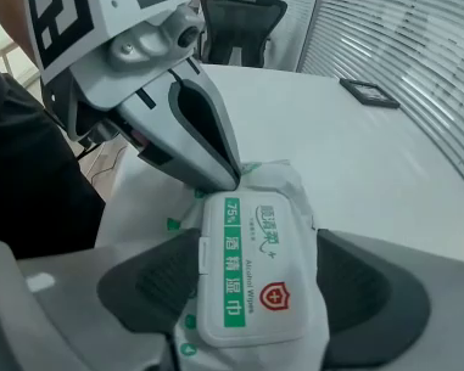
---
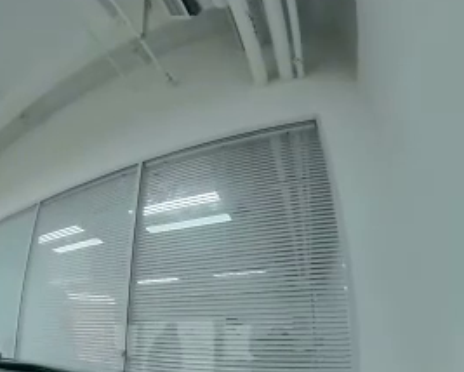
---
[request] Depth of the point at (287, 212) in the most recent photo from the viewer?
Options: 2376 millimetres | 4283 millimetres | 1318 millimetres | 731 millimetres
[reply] 1318 millimetres
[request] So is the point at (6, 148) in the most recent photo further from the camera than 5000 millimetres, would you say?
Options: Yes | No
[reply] No
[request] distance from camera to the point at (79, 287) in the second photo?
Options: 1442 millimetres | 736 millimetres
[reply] 1442 millimetres
